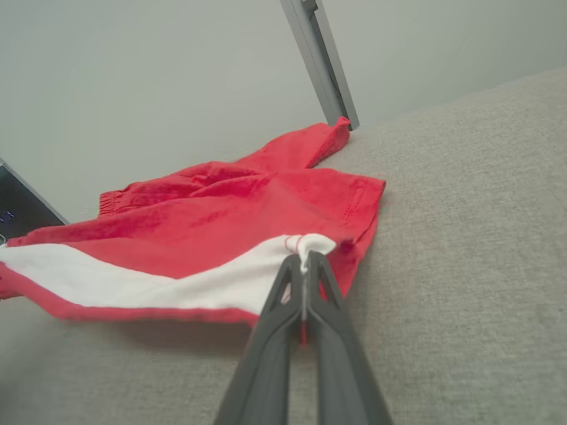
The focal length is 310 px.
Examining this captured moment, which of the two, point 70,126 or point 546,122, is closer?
point 546,122

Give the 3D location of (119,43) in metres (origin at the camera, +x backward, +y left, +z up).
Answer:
(-0.676, 0.345, 0.357)

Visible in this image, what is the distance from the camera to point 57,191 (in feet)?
3.325

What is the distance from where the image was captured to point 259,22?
0.595 m

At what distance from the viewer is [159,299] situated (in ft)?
0.541

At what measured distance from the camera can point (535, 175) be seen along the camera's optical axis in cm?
16.5

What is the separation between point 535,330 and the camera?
105mm

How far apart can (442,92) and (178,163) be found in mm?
646

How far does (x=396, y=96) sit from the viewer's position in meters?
0.617

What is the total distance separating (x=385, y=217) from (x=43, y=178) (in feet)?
3.764

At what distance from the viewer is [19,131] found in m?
0.885

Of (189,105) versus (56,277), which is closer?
(56,277)

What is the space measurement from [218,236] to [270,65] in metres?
0.524

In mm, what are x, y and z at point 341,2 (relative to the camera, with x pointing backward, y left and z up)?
(-544, -99, 363)

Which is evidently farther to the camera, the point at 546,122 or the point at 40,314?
the point at 40,314

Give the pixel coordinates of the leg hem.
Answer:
(308, 246)

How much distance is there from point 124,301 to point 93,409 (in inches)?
2.73

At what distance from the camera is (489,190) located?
0.171 m
